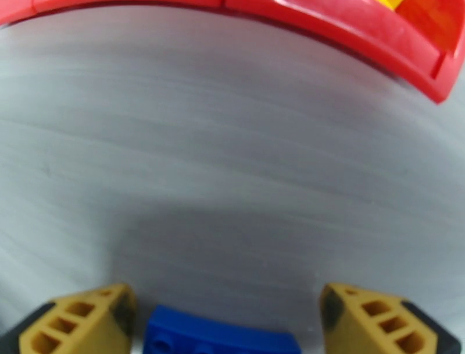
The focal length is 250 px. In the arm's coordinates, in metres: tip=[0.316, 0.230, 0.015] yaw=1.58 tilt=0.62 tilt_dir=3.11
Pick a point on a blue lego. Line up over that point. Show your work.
Blue lego: at (220, 336)
Going straight down, the gripper lands at: (235, 295)
Gap right in the image ≈ -0.007 m
Gap up in the image ≈ -0.015 m
Image right, in the arm's axes = (cos(yaw), sin(yaw)) = (cos(1.58), sin(1.58)) = (-0.009, 1.000)
Image up, in the arm's axes = (-sin(yaw), cos(yaw)) = (-1.000, -0.009)
Move = gap right × image right + gap up × image up = -0.007 × (-0.009, 1.000) + (-0.015) × (-1.000, -0.009) = (0.015, -0.007) m
New position = tip + move = (0.316, 0.230) + (0.015, -0.007) = (0.331, 0.223) m
Distance to move = √(0.015² + (-0.007)²) = 0.017 m
Lined up before moving (within 0.02 m)? 0.017 < 0.02, so yes
